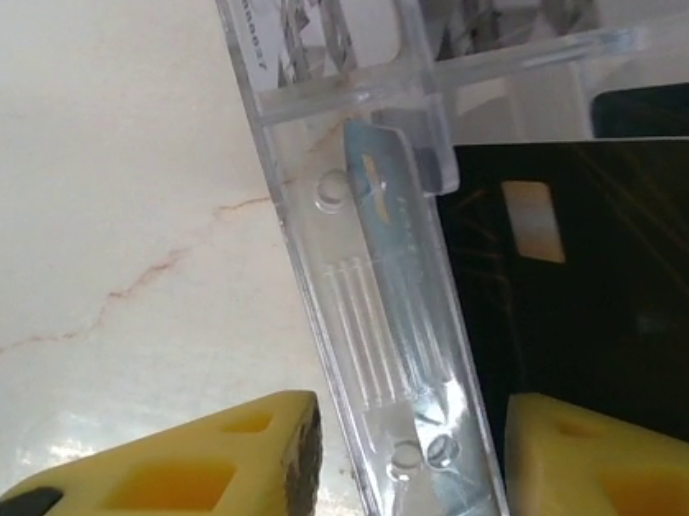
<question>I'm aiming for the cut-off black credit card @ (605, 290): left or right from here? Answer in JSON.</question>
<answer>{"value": "right"}</answer>
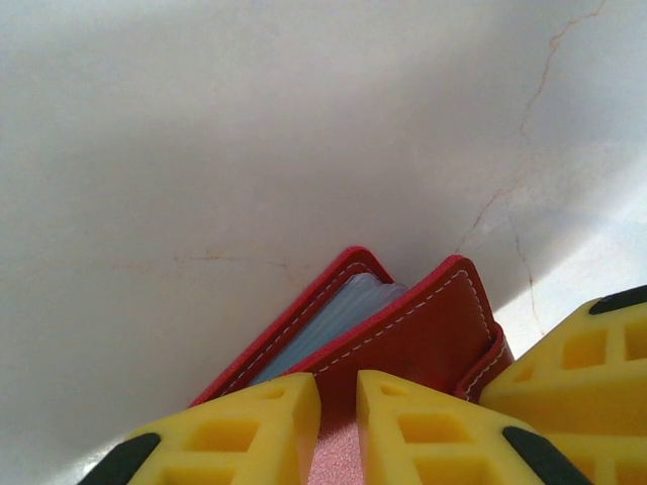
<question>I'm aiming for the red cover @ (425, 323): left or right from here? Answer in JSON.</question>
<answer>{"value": "right"}</answer>
